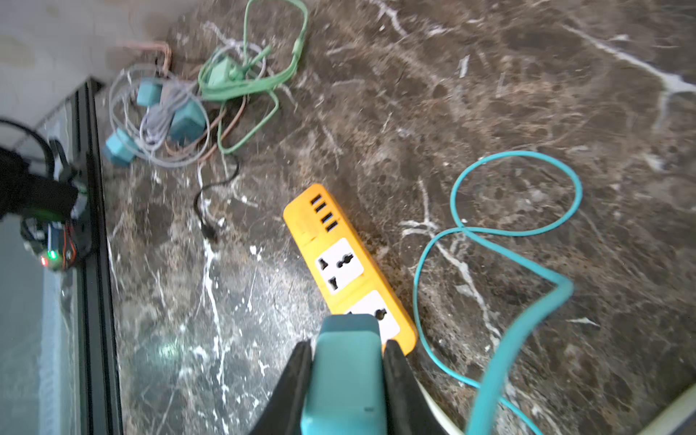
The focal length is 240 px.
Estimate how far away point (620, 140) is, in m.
0.196
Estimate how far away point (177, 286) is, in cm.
29.8
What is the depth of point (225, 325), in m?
0.263
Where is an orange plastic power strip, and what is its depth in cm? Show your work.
Pixel: (353, 286)
Endpoints: (322, 293), (373, 260)
Size in the image = √((373 - 322)² + (293 - 260)²) = 61 px
Actual size ≈ 5.2 cm
Depth = focal length × actual size / size in the image = 240 × 5.2 / 61 = 20.5 cm
